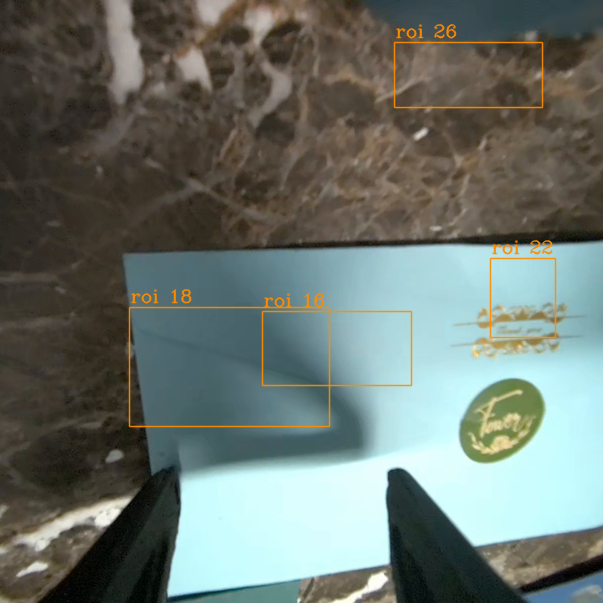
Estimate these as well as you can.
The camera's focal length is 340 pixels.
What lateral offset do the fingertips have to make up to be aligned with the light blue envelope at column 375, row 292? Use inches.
1.0 in to the right
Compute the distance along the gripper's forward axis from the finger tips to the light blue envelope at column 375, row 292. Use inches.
~0.7 in
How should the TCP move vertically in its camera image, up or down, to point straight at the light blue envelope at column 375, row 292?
Up
